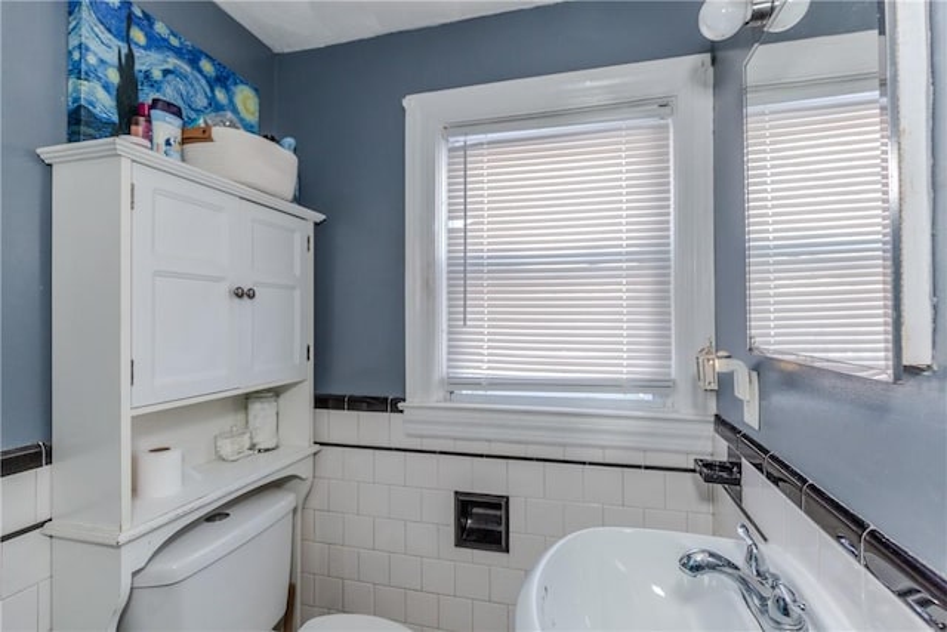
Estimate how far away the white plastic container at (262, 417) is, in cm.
163.5
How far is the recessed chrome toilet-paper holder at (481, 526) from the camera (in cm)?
157.1
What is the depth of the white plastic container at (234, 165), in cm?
137.3
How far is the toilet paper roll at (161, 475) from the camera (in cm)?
120.4
